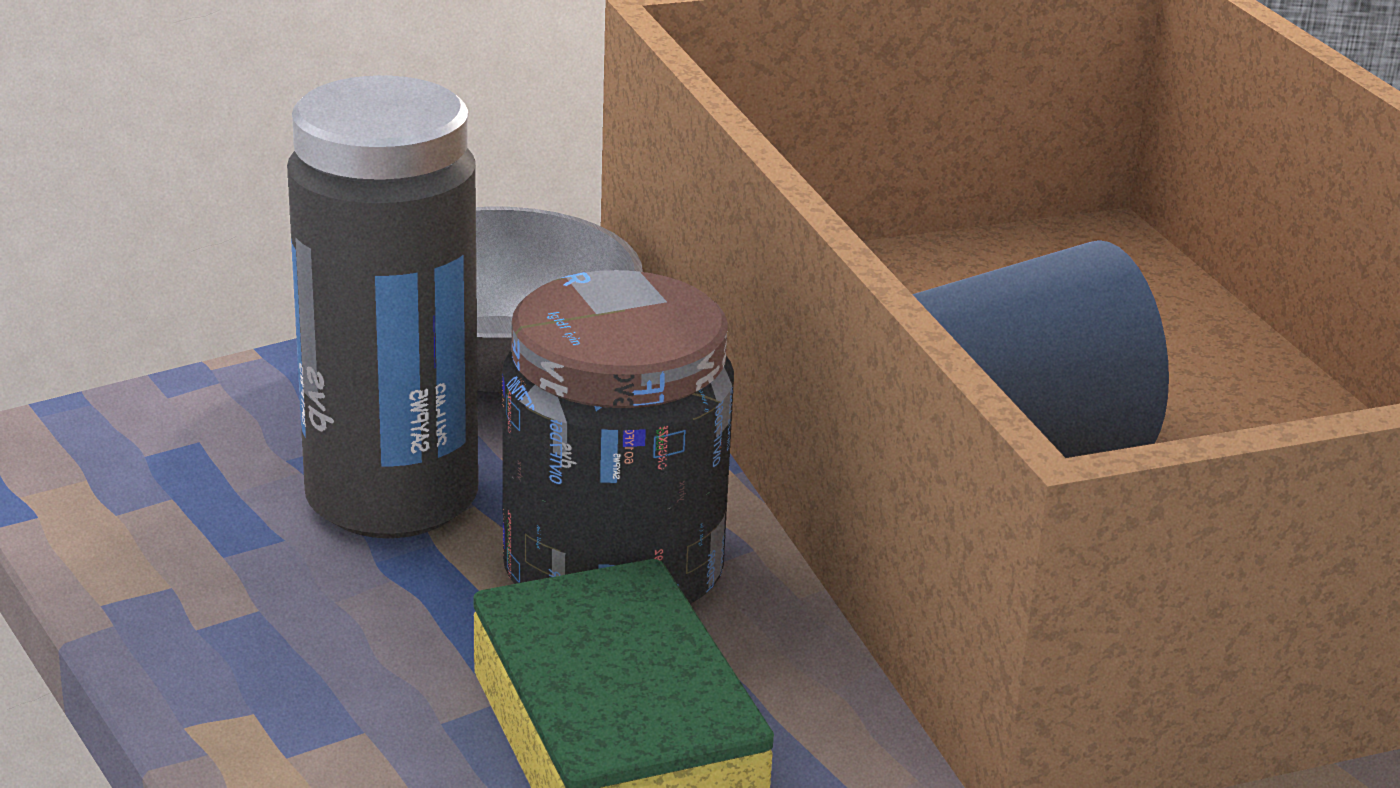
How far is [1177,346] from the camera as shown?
92.1 centimetres

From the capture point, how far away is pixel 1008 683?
2.103ft

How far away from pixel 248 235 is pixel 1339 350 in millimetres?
645

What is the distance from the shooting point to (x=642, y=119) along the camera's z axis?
885 mm

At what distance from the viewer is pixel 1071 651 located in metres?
0.64

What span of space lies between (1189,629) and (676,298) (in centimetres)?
19.7

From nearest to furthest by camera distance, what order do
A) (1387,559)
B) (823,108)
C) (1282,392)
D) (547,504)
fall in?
(1387,559) < (547,504) < (1282,392) < (823,108)

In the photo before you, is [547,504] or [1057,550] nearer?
[1057,550]

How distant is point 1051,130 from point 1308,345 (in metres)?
0.16

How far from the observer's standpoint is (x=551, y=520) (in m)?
0.72

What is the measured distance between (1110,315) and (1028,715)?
195mm

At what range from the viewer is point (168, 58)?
1.21 m

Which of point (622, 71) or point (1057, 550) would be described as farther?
point (622, 71)

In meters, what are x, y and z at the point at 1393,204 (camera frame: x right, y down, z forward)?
(0.259, -0.071, 0.851)

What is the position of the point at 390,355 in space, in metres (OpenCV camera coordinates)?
(-0.101, -0.013, 0.741)

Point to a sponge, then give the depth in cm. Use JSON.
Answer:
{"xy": [615, 684], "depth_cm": 66.5}

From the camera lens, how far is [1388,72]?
128.04 inches

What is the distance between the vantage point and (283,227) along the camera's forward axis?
1299 mm
